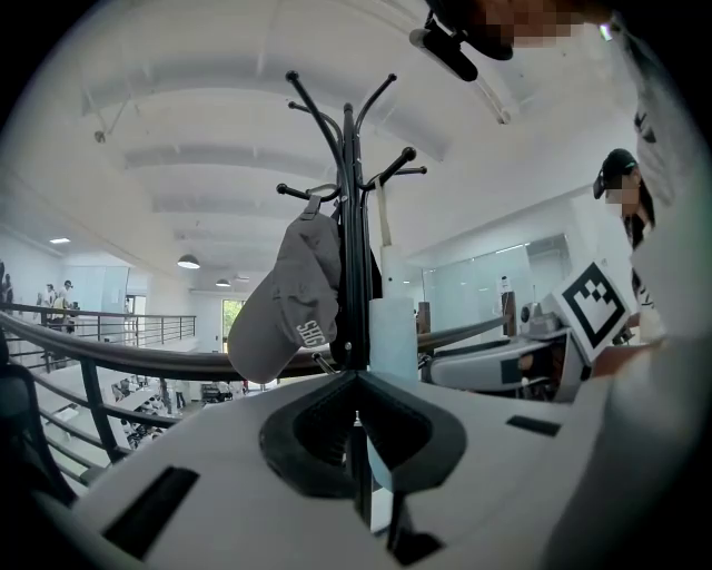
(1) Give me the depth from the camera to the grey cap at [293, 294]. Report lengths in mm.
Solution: Maybe 186 mm.
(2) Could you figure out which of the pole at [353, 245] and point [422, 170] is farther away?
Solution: Probably point [422, 170].
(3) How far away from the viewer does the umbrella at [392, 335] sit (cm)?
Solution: That's 18.9 cm.
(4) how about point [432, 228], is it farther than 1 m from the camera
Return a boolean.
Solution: true
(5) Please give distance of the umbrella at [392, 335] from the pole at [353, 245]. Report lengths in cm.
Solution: That's roughly 14.9 cm.
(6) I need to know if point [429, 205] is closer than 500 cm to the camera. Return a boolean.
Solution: true
